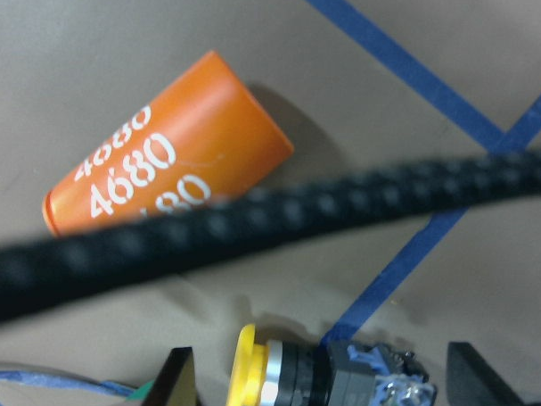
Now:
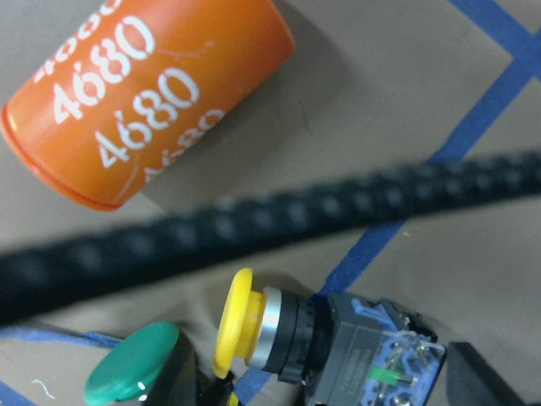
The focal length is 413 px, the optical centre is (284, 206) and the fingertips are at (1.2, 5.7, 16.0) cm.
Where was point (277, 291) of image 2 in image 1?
[279, 343]
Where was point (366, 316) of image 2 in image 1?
[360, 362]
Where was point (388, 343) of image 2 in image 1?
[381, 386]
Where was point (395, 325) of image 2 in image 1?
[388, 368]
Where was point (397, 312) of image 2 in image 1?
[392, 354]
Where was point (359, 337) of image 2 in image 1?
[354, 383]
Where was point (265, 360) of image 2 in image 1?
out of view
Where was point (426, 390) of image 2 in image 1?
out of view
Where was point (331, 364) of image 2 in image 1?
out of view
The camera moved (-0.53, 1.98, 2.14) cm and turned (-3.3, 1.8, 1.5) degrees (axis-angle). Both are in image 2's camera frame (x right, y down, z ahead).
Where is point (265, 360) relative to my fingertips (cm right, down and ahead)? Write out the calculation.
In image 1: out of view, so can't triangulate
Depth by eye ≈ 14.1 cm
Right of the camera = (x - centre x) * depth / focal length = (265 - 284) * 14.1 / 413 = -0.6 cm
Down from the camera = (y - centre y) * depth / focal length = (360 - 206) * 14.1 / 413 = 5.3 cm
From the fingertips = (right, down, depth) - fingertips = (-0.6, 5.3, 14.1) - (1.2, 5.7, 16.0) = (-1.8, -0.4, -1.9) cm
Is that point where the fingertips would close? yes
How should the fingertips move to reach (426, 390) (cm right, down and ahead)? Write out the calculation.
In image 1: out of view, so can't triangulate
Depth by eye ≈ 14.5 cm
Right of the camera = (x - centre x) * depth / focal length = (426 - 284) * 14.5 / 413 = 5.0 cm
Down from the camera = (y - centre y) * depth / focal length = (390 - 206) * 14.5 / 413 = 6.5 cm
From the fingertips = (right, down, depth) - fingertips = (5.0, 6.5, 14.5) - (1.2, 5.7, 16.0) = (3.8, 0.8, -1.5) cm
Is that point where the fingertips would close? maybe
